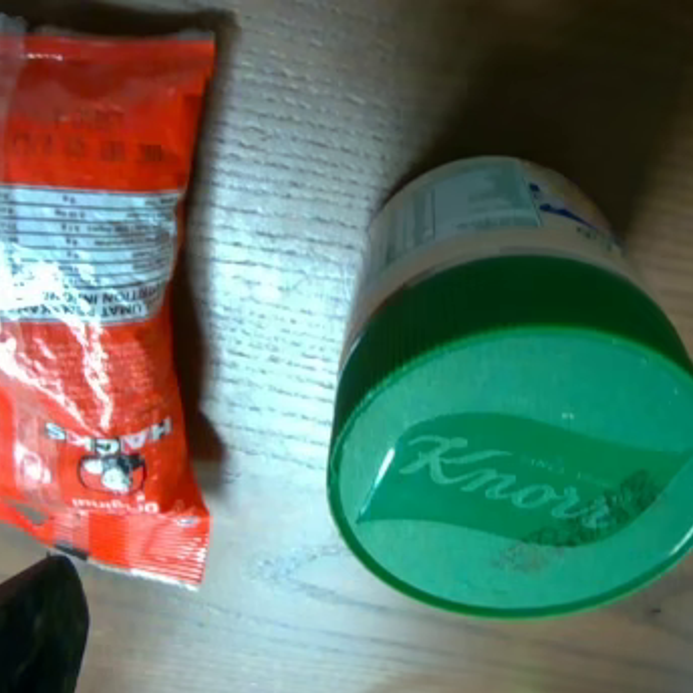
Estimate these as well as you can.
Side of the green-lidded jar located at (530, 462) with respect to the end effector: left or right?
Right.
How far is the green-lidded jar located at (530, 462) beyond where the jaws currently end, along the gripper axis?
1.3 centimetres.
